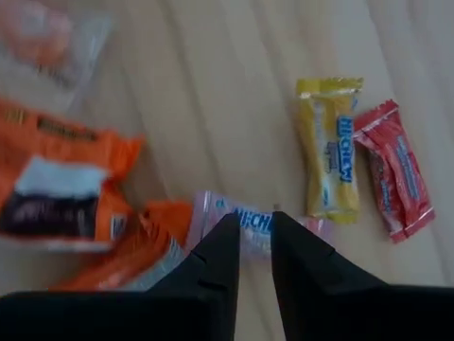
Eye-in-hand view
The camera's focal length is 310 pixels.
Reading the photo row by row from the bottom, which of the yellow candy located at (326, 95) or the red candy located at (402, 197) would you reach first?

the red candy

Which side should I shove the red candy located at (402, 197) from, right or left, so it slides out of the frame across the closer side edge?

left

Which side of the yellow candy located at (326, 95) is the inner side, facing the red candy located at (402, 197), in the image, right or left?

right

